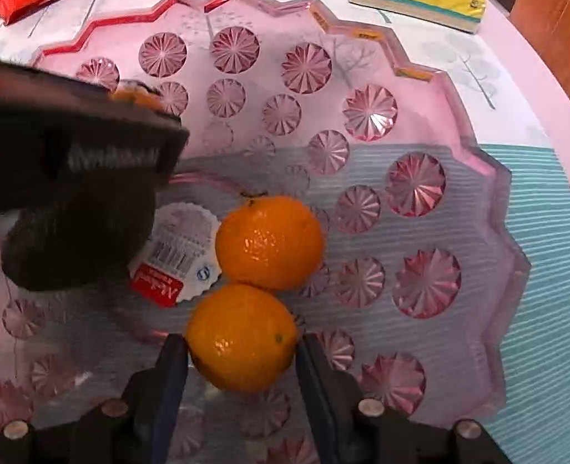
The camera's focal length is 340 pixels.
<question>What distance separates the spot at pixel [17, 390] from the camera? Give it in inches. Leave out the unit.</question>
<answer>4.0</answer>
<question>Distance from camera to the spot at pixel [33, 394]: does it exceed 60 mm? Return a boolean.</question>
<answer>True</answer>
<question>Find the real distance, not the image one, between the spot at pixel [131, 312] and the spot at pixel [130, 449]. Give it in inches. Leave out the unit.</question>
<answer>4.0</answer>
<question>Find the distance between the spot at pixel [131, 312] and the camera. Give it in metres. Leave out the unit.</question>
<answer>0.153</answer>
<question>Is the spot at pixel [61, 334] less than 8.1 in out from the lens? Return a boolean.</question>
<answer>True</answer>
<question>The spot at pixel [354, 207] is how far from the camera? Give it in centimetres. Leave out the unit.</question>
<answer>15.6</answer>
